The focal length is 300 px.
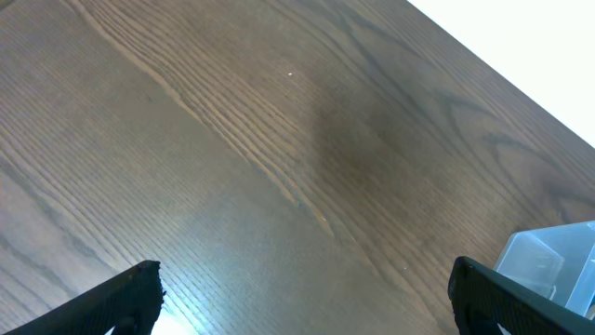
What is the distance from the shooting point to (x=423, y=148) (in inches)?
16.25

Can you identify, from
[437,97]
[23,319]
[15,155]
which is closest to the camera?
[23,319]

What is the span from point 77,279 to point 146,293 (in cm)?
32.2

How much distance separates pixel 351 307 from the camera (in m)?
0.355

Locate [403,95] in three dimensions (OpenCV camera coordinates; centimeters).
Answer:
(14.7, -10.3, 42.7)

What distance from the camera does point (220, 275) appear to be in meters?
0.344

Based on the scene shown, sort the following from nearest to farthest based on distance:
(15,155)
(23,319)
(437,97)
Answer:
(23,319)
(15,155)
(437,97)

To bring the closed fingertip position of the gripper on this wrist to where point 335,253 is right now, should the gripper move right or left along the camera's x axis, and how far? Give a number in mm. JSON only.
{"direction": "right", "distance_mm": 44}

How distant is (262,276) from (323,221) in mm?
97

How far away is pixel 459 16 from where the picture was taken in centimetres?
43.6

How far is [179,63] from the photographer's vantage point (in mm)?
397

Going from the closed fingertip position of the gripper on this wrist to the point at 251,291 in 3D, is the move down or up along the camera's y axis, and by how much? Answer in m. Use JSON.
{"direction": "down", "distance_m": 0.108}

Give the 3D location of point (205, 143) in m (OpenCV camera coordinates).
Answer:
(-0.117, -0.030, 0.377)

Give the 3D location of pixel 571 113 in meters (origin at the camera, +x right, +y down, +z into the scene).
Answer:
(0.394, -0.080, 0.433)

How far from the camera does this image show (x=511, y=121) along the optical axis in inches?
17.31

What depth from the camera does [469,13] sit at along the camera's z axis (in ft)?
1.381

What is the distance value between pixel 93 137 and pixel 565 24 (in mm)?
577

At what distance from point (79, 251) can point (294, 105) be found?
0.304m

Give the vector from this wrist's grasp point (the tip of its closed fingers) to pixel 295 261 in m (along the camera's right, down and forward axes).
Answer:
(-0.004, 0.076, 0.263)

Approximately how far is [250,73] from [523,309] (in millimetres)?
393

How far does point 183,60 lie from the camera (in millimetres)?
398

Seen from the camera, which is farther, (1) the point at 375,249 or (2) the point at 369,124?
(2) the point at 369,124

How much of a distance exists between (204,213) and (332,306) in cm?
18.5

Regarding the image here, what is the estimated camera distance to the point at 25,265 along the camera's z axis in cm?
32.3

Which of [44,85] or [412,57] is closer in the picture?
[44,85]

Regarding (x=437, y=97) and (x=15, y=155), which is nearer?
(x=15, y=155)

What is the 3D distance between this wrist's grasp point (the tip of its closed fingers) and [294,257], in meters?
0.273
